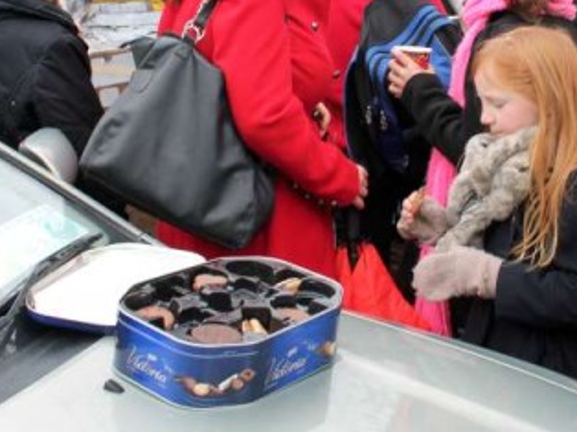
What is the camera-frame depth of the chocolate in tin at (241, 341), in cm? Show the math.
Edges: (115, 329), (338, 329)
True span across the line of sight ≈ 37.9 cm
Apparent span = 338 - 115 = 223 px
Focal length ≈ 930 px
Depth = focal length × true span / apparent span = 930 × 37.9 / 223 = 158.1 cm
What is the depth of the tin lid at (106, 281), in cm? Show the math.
Edges: (26, 307), (204, 259)
True span across the line of sight ≈ 34.7 cm
Apparent span = √((204 - 26)² + (307 - 259)²) = 184 px
Depth = focal length × true span / apparent span = 930 × 34.7 / 184 = 175.4 cm
